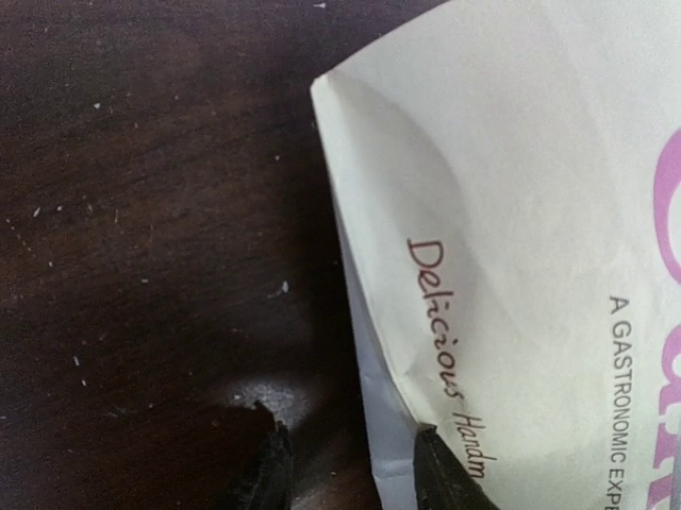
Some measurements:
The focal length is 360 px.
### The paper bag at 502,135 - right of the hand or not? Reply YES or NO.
YES

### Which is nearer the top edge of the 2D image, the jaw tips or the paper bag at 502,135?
the paper bag at 502,135

